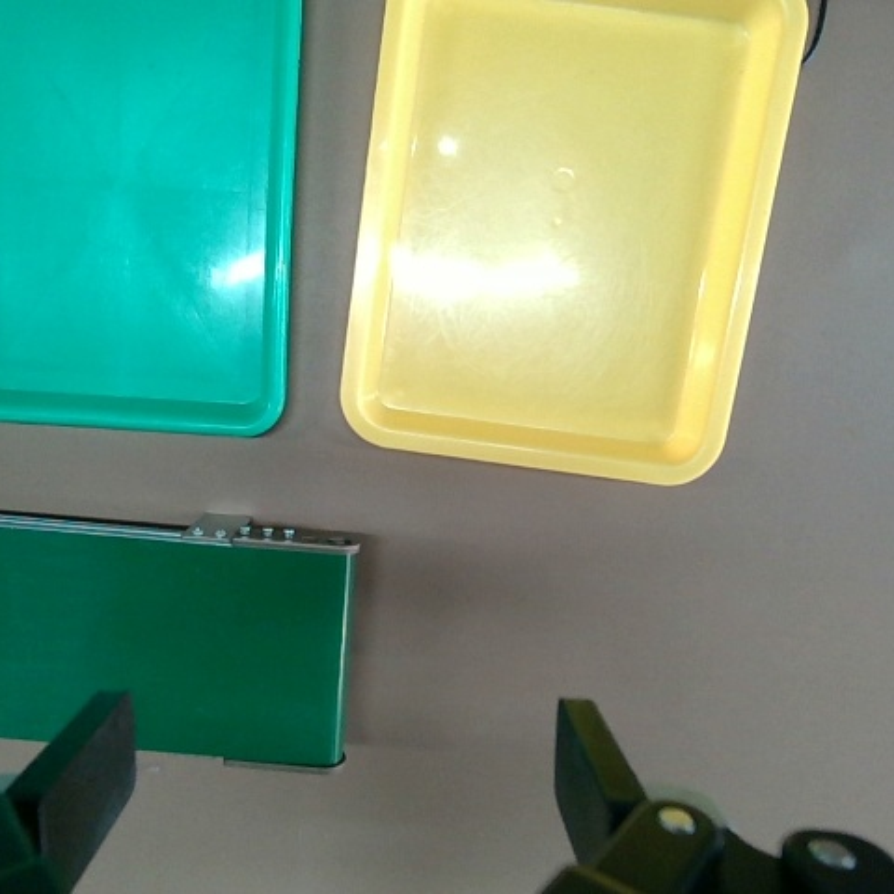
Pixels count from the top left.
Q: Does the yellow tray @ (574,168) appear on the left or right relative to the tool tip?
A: right
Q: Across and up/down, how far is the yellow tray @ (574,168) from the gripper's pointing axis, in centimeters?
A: right: 13.4 cm / up: 21.3 cm
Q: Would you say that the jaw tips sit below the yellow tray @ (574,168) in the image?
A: yes
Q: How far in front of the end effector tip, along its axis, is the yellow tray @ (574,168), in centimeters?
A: 35.3 cm
